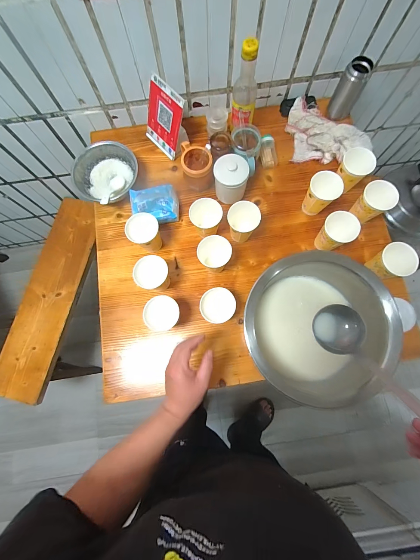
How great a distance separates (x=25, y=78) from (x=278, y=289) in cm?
79.9

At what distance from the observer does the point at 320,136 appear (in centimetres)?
69.8

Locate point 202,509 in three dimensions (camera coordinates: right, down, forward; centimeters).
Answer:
(-1.0, 28.0, 30.9)

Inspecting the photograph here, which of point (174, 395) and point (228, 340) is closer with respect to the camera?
point (174, 395)

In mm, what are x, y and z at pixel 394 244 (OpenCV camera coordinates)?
(402, -76, 551)

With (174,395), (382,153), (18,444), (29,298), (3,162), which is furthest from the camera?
(18,444)

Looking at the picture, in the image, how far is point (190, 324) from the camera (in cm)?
65.0

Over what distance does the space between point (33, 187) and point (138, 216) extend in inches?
27.99

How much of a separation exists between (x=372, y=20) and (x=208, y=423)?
1.478 meters

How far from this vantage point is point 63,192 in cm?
104.3

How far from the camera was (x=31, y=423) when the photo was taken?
4.352ft

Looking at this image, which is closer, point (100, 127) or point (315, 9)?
point (315, 9)

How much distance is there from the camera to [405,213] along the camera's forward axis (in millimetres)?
982

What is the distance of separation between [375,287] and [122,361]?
596mm

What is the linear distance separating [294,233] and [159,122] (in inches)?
19.16

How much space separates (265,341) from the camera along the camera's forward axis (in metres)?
0.591

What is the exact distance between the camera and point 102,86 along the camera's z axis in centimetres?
66.9

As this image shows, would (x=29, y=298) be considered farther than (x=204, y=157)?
Yes

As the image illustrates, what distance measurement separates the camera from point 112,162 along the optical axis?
740mm

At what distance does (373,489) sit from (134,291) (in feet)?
4.266

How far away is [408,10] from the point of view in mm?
592

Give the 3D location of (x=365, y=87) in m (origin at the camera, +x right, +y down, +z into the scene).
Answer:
(0.489, -0.605, 0.797)

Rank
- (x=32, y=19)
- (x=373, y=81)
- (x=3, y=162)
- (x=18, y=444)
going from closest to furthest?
(x=32, y=19), (x=373, y=81), (x=3, y=162), (x=18, y=444)
